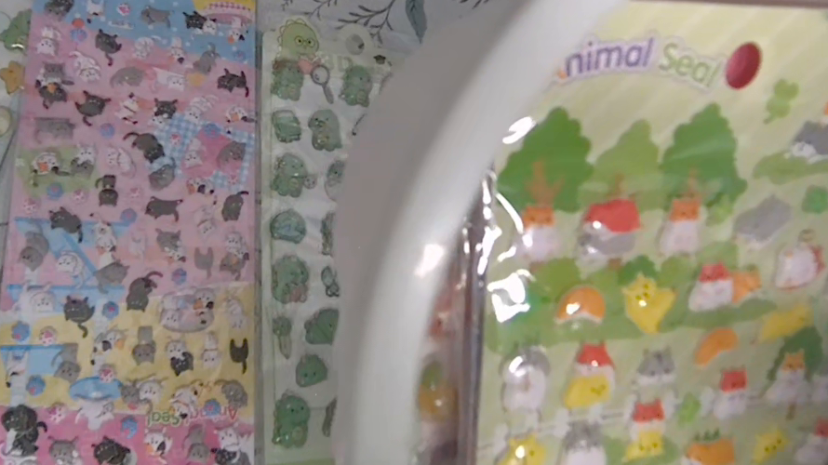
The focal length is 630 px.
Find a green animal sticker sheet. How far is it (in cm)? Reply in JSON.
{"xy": [326, 66], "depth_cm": 30.3}
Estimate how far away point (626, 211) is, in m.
0.11
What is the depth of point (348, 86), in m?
0.30
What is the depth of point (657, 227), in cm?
11.1
